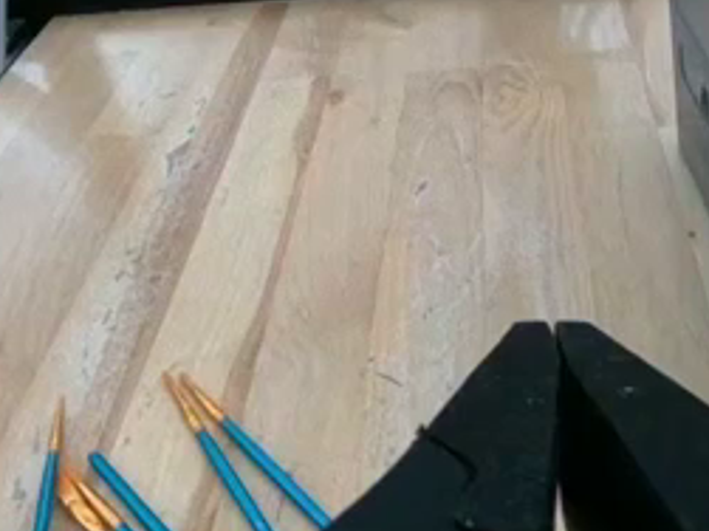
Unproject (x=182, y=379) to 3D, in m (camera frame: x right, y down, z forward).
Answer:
(-0.068, 0.045, 0.384)

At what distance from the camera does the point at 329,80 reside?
0.57 meters

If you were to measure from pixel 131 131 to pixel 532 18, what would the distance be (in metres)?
0.27

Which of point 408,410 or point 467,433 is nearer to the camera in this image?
point 467,433

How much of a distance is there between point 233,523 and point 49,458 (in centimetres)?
8.2

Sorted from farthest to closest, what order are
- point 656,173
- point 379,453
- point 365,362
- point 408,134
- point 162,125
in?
1. point 162,125
2. point 408,134
3. point 656,173
4. point 365,362
5. point 379,453

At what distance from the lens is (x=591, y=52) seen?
543 mm

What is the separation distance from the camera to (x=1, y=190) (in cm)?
52.2

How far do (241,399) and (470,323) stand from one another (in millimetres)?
97

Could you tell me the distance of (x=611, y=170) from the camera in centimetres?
44.8

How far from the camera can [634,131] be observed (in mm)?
471

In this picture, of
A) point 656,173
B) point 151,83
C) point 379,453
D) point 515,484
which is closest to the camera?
point 515,484

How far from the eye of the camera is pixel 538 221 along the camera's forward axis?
16.74 inches

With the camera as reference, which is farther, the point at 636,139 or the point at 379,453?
the point at 636,139

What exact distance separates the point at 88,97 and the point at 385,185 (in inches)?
9.19

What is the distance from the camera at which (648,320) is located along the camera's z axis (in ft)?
1.20

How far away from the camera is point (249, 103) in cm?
55.9

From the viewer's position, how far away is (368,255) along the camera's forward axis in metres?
0.43

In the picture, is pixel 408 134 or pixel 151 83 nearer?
pixel 408 134

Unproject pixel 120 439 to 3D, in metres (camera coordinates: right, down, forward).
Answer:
(-0.088, 0.065, 0.365)

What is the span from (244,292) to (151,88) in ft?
0.73

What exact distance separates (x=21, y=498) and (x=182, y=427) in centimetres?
6.0

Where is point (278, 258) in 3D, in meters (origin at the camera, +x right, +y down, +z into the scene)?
(-0.034, -0.004, 0.436)
